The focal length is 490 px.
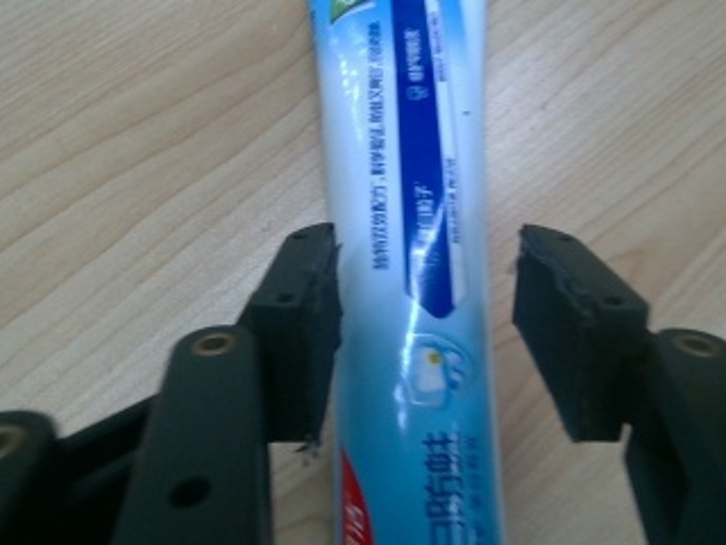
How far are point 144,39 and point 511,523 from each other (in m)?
0.185

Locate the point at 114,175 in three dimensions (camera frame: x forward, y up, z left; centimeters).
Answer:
(15.4, 2.9, 7.5)

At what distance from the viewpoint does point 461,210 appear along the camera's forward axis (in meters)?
0.119

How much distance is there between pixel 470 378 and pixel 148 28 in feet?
0.497

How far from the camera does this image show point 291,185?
152 millimetres

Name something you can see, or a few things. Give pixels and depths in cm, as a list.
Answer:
- toothpaste tube [404, 228]: 11.7 cm

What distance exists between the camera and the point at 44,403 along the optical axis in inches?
5.51

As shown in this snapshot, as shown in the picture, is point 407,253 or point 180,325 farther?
point 180,325

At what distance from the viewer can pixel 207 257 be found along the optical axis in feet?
0.485

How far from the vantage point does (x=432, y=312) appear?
4.31 inches

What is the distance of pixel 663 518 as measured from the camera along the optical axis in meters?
0.064

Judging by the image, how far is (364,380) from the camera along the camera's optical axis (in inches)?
4.29

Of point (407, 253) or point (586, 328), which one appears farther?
point (407, 253)

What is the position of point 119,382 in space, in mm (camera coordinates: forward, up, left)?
(141, -30, 67)

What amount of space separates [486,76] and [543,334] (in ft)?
0.337

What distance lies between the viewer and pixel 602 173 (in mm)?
150

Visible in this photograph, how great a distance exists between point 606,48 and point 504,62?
0.117 ft

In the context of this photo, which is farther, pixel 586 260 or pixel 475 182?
pixel 475 182
